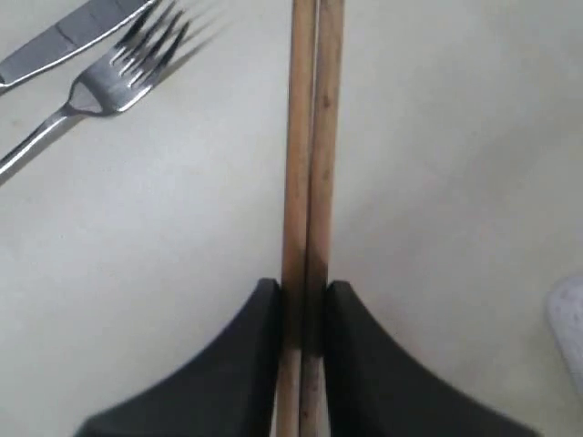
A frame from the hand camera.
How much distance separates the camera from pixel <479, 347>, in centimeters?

Around 22.7 centimeters.

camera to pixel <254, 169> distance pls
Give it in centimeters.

That's 21.8 centimeters.

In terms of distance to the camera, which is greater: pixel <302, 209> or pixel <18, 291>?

Pixel <18, 291> is more distant.

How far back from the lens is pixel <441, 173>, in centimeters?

22.1 centimeters from the camera.

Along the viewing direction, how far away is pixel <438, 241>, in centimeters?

Pixel <438, 241> sits about 22.3 centimeters away.

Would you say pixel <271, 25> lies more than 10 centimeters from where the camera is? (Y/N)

Y.

